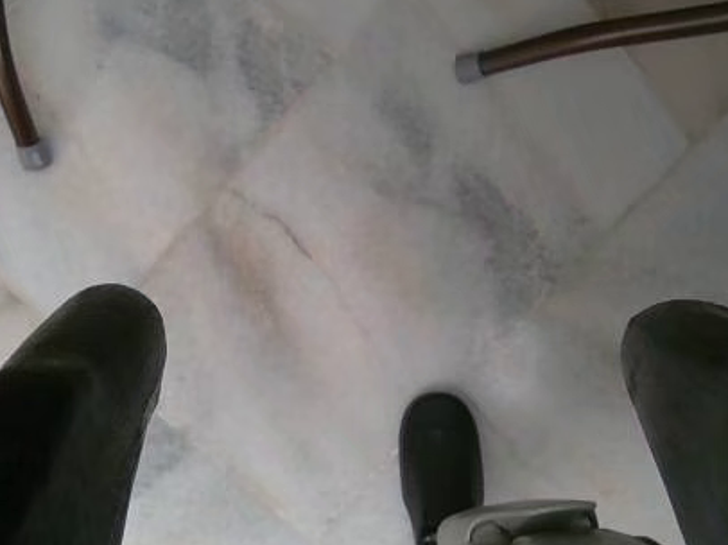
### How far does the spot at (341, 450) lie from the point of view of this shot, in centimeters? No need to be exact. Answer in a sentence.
From where the picture was taken, the spot at (341, 450) is about 63 centimeters away.

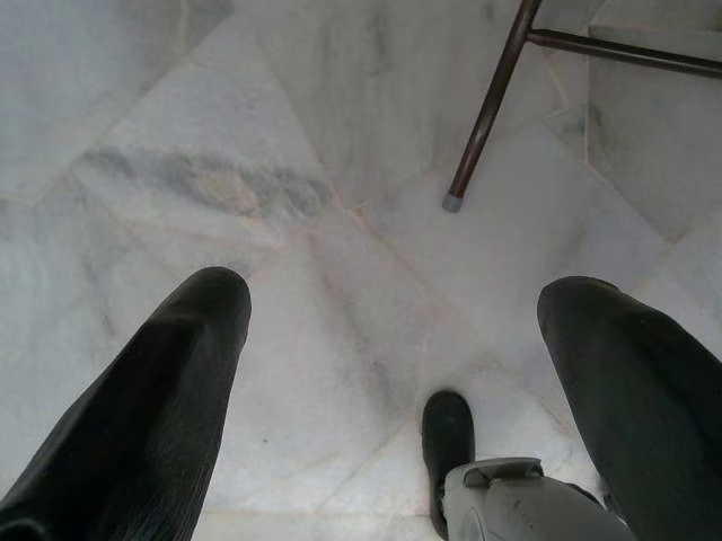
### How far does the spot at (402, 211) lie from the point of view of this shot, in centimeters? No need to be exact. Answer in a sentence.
From where the picture was taken, the spot at (402, 211) is about 66 centimeters away.

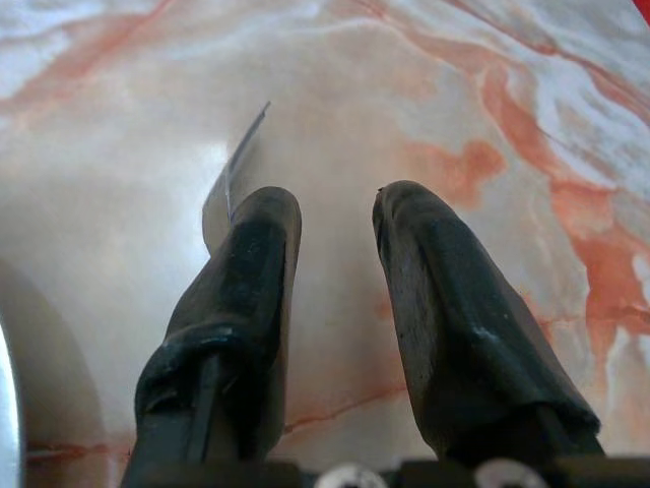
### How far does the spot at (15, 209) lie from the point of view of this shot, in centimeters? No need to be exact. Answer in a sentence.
From where the picture was taken, the spot at (15, 209) is about 12 centimeters away.

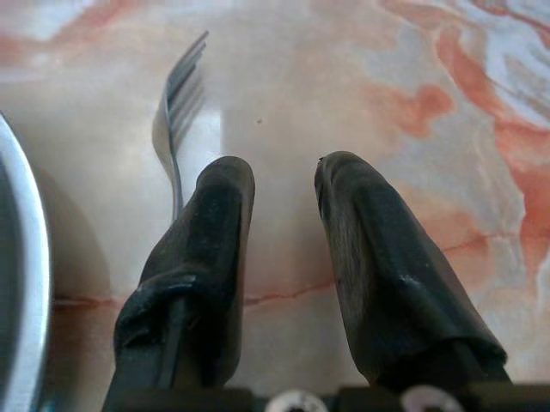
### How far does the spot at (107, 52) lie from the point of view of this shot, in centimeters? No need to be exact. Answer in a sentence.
From where the picture was taken, the spot at (107, 52) is about 15 centimeters away.

